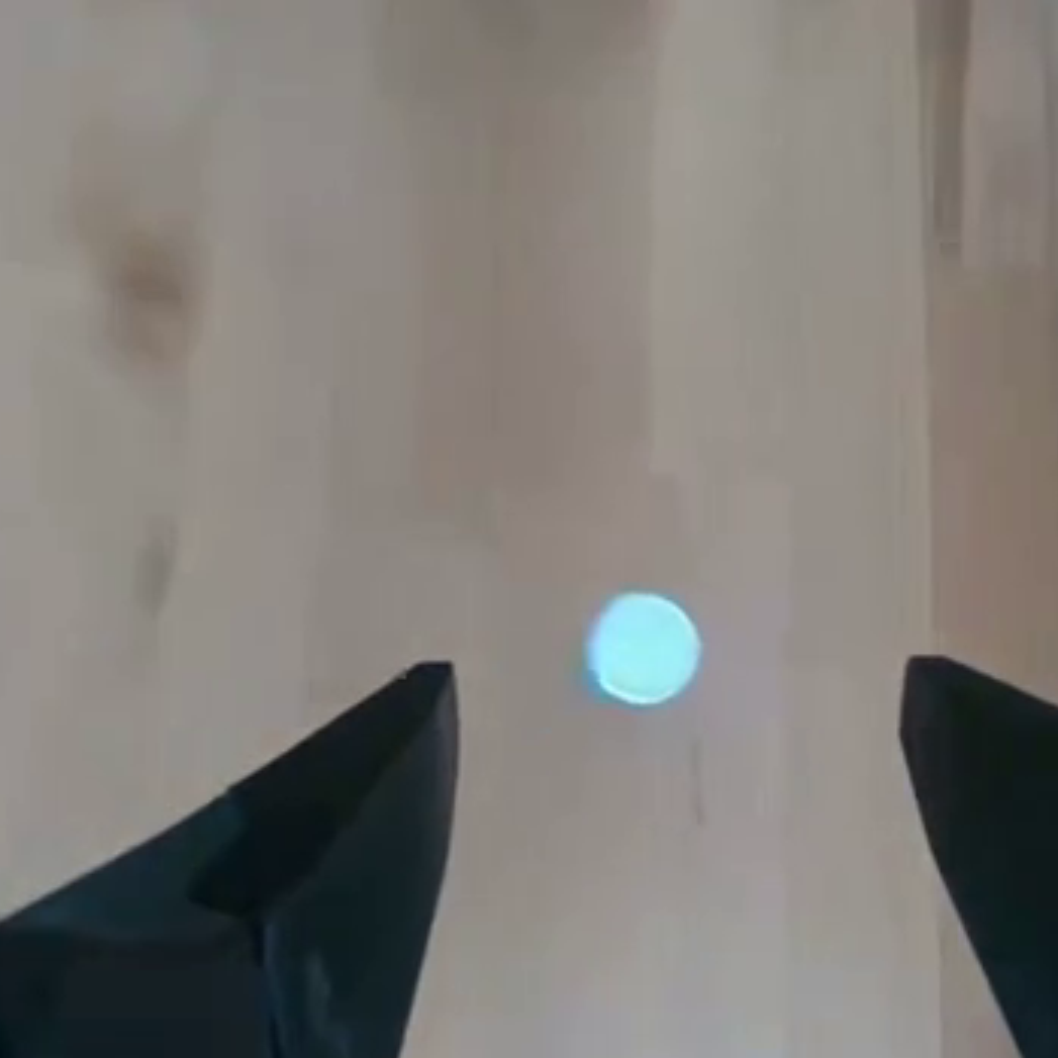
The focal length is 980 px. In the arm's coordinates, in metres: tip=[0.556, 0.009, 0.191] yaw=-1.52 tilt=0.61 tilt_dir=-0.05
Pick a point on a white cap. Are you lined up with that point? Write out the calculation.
White cap: at (647, 650)
Spot straight below the gripper: (590, 753)
Error right in the image ≈ 0.010 m
Error up in the image ≈ 0.023 m
Image right, in the arm's axes = (cos(yaw), sin(yaw)) = (cos(-1.52), sin(-1.52)) = (0.051, -0.999)
Image up, in the arm's axes = (-sin(yaw), cos(yaw)) = (0.999, 0.051)
Move = error right · image right + error up · image up = 0.010 · (0.051, -0.999) + 0.023 · (0.999, 0.051) = (0.023, -0.009) m
New position = tip + move = (0.556, 0.009) + (0.023, -0.009) = (0.579, 0.000) m
Distance to move = √(0.023² + (-0.009)²) = 0.025 m
Lined up (within 0.02 m)? 0.025 ≥ 0.02, so no
